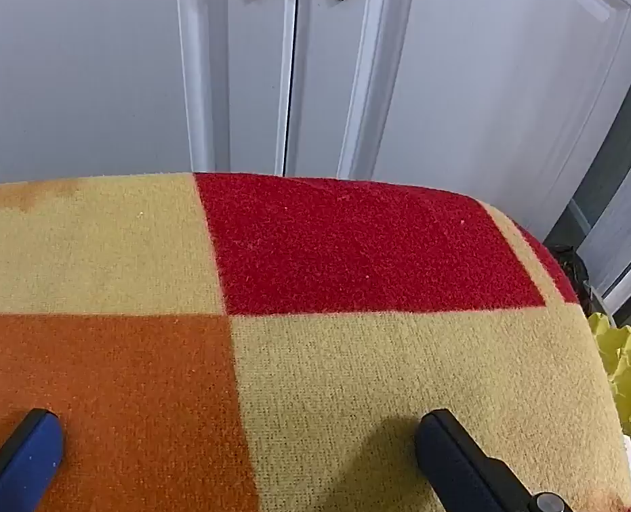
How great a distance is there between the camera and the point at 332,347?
4.92 inches

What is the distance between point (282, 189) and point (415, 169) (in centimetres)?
36.1

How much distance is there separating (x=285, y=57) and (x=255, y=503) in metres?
0.37

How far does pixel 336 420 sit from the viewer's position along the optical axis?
110 mm

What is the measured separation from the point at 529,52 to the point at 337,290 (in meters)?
0.41

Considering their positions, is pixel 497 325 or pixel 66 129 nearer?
pixel 497 325

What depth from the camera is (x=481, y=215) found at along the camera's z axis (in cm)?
18.2

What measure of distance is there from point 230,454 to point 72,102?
392mm

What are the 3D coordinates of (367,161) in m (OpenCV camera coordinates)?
(0.063, -0.109, 0.475)

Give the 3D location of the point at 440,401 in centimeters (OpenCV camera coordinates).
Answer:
(3.9, 4.3, 11.8)

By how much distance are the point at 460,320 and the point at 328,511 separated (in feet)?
0.26

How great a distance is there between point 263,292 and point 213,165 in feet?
1.13

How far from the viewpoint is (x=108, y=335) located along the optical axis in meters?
0.12

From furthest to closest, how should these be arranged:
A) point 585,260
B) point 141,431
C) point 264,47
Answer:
point 585,260, point 264,47, point 141,431

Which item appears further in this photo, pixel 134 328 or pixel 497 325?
pixel 497 325

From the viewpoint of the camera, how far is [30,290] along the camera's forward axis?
0.393 ft

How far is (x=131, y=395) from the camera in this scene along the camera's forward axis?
10.4cm

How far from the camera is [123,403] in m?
0.10

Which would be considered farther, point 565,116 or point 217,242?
point 565,116

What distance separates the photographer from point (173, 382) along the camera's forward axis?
0.358ft

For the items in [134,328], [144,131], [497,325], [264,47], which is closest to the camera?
[134,328]

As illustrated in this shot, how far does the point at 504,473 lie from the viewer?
0.257 feet

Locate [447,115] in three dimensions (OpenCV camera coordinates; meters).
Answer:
(0.154, -0.159, 0.440)
